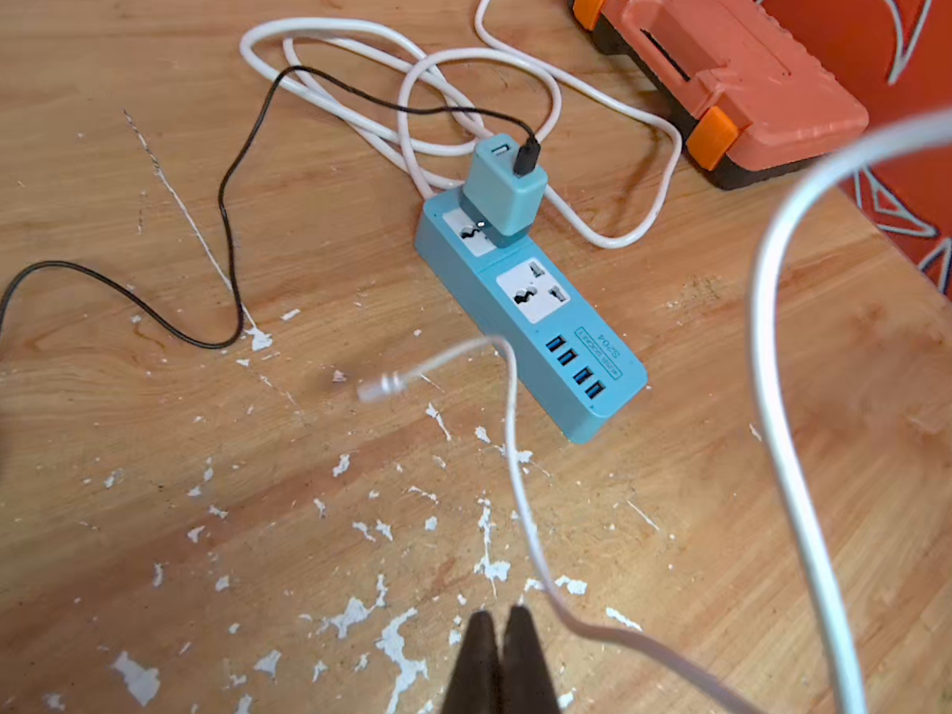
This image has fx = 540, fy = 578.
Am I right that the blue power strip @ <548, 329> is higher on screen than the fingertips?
Yes
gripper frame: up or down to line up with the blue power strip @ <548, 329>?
Down
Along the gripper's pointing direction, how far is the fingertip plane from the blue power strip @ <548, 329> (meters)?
Around 0.205 m
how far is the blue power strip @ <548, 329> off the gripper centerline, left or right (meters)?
Right: 0.030 m
